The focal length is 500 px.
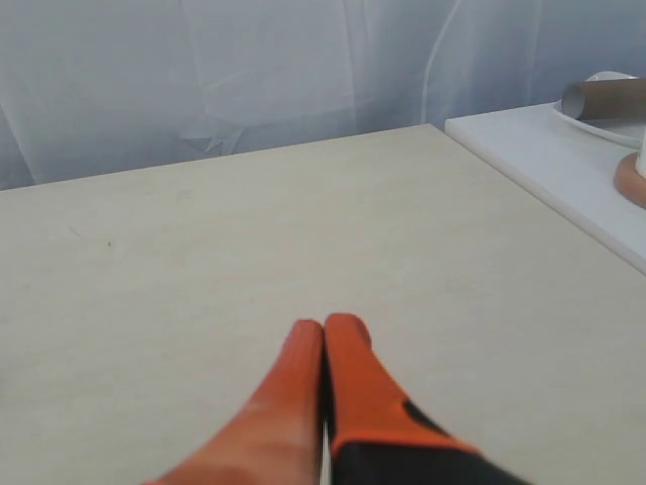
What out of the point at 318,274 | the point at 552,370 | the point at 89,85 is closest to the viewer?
the point at 552,370

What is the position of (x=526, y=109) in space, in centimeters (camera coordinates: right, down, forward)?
(30.3, -16.6, 74.1)

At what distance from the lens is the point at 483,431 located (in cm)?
30.4

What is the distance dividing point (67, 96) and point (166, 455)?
0.508 m

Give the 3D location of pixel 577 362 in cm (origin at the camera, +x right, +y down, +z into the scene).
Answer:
(17.6, 9.6, 34.5)

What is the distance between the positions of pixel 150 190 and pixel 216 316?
0.835 ft

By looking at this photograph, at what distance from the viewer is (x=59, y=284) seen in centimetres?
45.0

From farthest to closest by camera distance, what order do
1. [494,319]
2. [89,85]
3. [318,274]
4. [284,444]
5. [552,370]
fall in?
[89,85] > [318,274] > [494,319] > [552,370] > [284,444]

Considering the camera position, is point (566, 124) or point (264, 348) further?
point (566, 124)

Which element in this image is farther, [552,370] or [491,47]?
[491,47]

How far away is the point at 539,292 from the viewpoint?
408mm

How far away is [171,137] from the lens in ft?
2.292

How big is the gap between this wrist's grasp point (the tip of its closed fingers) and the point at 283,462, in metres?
0.057

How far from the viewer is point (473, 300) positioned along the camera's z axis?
0.403 meters

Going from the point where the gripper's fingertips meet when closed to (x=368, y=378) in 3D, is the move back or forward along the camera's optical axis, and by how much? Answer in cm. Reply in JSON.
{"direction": "back", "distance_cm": 3.3}

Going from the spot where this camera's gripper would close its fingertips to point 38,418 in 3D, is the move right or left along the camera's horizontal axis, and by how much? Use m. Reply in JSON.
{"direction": "left", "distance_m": 0.186}

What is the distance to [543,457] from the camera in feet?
0.945

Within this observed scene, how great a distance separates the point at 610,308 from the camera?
0.389m

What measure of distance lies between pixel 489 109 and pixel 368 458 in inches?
32.38

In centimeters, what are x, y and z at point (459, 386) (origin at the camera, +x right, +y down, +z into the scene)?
(9.2, 10.9, 33.3)

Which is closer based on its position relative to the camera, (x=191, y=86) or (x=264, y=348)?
(x=264, y=348)

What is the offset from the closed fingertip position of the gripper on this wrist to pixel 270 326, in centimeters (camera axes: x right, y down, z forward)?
(-4.2, 4.8, 26.9)

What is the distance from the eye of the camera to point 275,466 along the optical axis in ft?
0.206

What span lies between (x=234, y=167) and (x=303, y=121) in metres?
0.152

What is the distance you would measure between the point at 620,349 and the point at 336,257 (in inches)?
9.13

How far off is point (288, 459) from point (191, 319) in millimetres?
355

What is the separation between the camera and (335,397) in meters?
0.086
